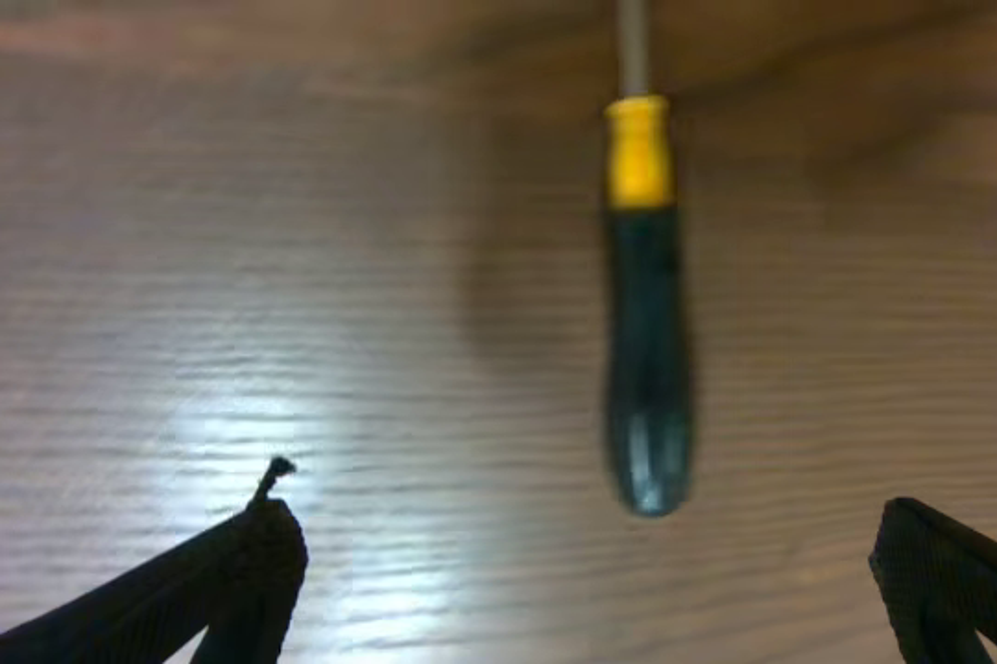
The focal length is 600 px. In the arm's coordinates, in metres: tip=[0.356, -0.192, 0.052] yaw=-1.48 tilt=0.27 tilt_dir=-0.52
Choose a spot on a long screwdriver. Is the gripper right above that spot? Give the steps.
Long screwdriver: at (648, 399)
Going straight down, the gripper lands at: (545, 413)
Error right in the picture ≈ 0.024 m
Error up in the picture ≈ 0.008 m
Picture right, in the arm's axes = (cos(yaw), sin(yaw)) = (cos(-1.48), sin(-1.48)) = (0.091, -0.996)
Picture up, in the arm's axes = (-sin(yaw), cos(yaw)) = (0.996, 0.091)
Move = error right × picture right + error up × picture up = 0.024 × (0.091, -0.996) + 0.008 × (0.996, 0.091) = (0.010, -0.023) m
Goal = tip + move = (0.356, -0.192) + (0.010, -0.023) = (0.366, -0.215) m
Distance to move = √(0.010² + (-0.023)²) = 0.025 m
Lined up (within 0.02 m)? 0.025 ≥ 0.02, so no
